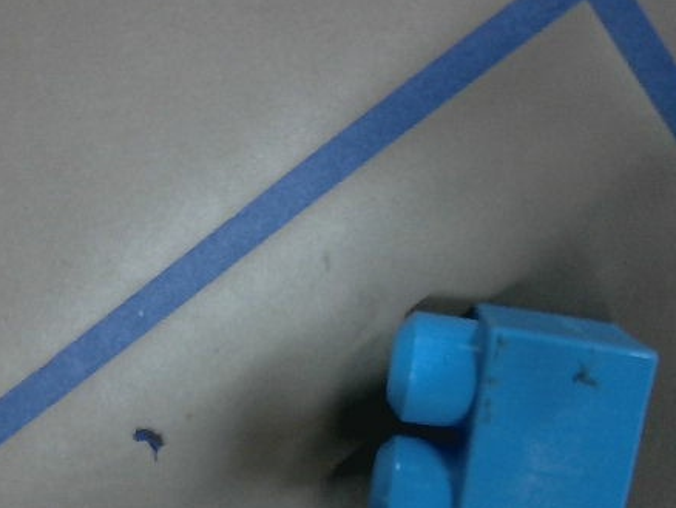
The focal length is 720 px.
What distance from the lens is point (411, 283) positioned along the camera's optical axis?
188 millimetres

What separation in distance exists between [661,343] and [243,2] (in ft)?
0.457

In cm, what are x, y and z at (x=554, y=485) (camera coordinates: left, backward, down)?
(-5.0, -15.9, 5.3)

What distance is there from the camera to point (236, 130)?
18.7 centimetres

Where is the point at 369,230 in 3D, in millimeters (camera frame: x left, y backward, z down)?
(-8, -188, -6)

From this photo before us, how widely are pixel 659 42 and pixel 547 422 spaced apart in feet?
0.323

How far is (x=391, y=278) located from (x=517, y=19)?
7.2 centimetres

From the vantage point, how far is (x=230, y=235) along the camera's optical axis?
0.624 feet

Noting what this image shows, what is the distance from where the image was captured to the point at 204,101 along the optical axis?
0.187m

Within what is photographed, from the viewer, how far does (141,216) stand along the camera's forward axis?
0.191 meters

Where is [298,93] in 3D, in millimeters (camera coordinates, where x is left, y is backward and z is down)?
(10, -185, -41)

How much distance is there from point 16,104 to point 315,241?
8.4 centimetres

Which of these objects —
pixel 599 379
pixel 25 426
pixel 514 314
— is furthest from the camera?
pixel 25 426

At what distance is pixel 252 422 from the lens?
195mm

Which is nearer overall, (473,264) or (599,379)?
(599,379)

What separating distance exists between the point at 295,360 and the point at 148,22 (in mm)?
94

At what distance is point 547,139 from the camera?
0.598 feet

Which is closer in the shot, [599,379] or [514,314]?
[599,379]

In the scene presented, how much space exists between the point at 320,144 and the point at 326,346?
53mm

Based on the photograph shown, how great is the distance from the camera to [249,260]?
0.626 feet

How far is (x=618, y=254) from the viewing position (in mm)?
184

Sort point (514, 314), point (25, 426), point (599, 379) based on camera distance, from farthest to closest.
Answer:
1. point (25, 426)
2. point (514, 314)
3. point (599, 379)
